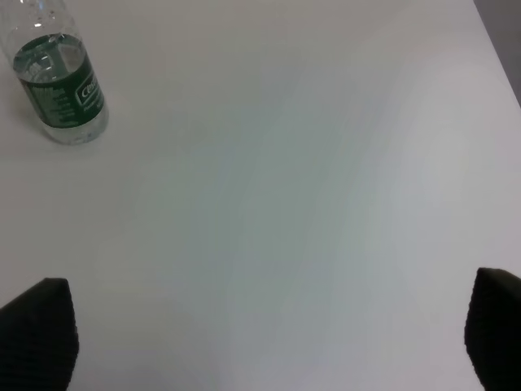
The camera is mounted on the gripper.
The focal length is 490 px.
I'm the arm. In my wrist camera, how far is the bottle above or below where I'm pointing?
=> up: 4.3 cm
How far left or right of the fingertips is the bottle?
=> left: 16.5 cm
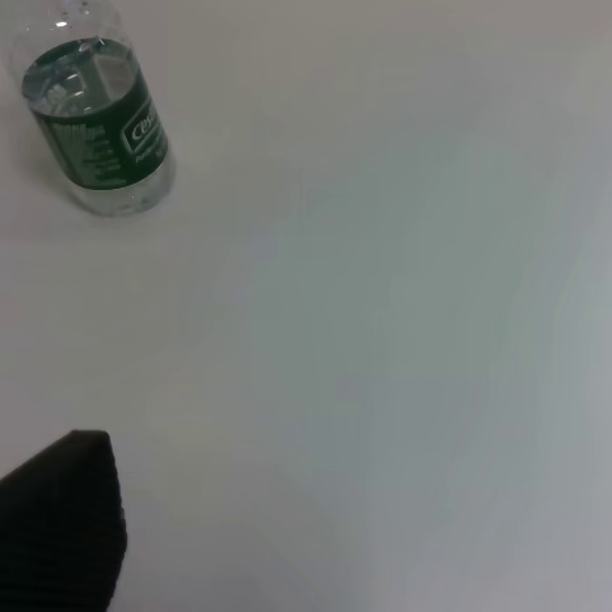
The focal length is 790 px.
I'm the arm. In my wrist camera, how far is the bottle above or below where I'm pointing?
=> up: 4.2 cm
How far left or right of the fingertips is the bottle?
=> left: 16.5 cm
